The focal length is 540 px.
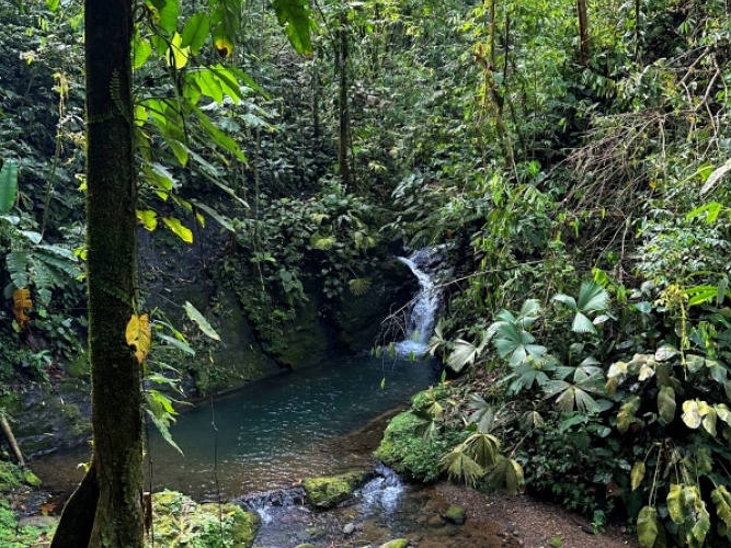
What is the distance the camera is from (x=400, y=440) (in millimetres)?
5998

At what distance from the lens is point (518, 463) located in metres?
4.92

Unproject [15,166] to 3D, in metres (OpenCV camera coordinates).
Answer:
(-1.21, -0.37, 1.83)

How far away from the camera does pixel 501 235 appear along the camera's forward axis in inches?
204

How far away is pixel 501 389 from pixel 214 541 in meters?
2.97

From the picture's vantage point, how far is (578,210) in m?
5.15

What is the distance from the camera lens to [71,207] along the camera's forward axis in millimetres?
7205

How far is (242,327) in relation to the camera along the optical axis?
891 centimetres

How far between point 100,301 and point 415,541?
3.99 metres

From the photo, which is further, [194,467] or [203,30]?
[194,467]

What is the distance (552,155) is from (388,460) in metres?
4.18

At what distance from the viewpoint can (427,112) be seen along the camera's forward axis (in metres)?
9.17

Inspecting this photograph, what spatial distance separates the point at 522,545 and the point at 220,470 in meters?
3.22

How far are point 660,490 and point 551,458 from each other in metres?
0.89

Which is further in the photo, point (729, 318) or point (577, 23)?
point (577, 23)

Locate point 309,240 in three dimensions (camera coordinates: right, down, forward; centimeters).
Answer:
(-100, -60, 960)

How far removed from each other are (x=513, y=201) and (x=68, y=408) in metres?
5.65

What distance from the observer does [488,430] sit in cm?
433

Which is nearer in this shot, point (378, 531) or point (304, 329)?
point (378, 531)

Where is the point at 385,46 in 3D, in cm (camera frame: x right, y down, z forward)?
(44, -511, 1205)

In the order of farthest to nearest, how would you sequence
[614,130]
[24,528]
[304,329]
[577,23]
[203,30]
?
[304,329] > [577,23] > [614,130] > [24,528] > [203,30]

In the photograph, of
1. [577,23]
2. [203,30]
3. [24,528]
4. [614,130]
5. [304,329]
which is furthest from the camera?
[304,329]

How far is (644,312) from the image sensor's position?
4.25 metres
